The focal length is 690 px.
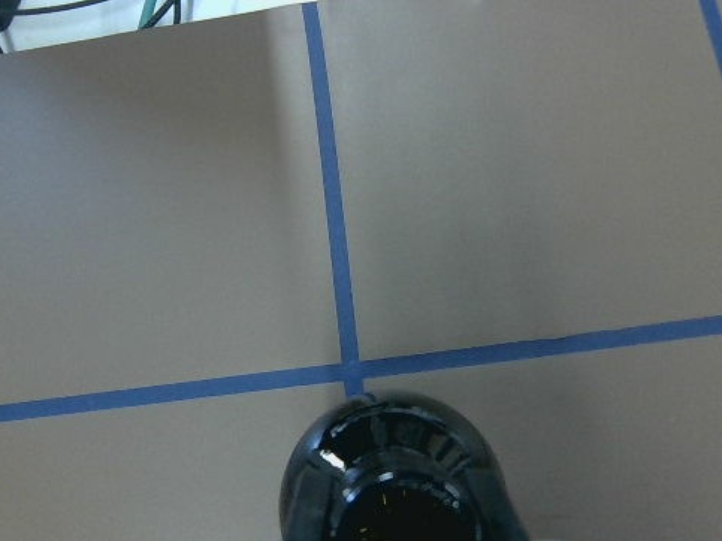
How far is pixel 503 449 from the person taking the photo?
36.5cm

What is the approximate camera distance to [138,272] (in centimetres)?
40.7

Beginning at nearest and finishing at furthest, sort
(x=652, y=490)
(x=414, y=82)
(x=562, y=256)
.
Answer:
1. (x=652, y=490)
2. (x=562, y=256)
3. (x=414, y=82)

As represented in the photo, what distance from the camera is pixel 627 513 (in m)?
0.352

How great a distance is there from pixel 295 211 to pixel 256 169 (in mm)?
37

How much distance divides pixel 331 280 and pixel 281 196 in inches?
2.38

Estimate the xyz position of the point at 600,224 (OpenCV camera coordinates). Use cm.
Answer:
(13.4, -2.6, 39.2)

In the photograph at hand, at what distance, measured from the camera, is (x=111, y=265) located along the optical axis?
41.0 cm

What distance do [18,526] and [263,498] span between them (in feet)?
0.447

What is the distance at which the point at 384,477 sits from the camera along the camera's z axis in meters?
0.140

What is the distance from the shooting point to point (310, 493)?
0.146m

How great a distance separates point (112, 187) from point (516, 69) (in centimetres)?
25.8

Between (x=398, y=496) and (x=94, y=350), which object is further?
(x=94, y=350)

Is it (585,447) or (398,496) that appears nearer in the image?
(398,496)

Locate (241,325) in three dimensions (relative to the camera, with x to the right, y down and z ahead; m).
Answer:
(-0.068, 0.031, 0.394)

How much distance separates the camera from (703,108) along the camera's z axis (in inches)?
15.96

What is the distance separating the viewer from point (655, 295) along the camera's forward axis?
380 mm

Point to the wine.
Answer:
(374, 440)
